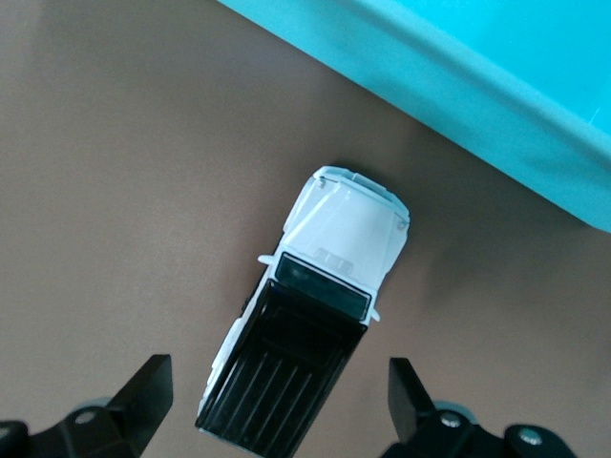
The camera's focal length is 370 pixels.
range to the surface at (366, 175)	18.3 centimetres.
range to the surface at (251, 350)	14.6 centimetres.
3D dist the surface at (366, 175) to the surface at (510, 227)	7.7 centimetres.
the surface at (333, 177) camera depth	15.9 centimetres.
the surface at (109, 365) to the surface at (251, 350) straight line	10.6 centimetres.
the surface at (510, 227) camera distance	18.5 centimetres.
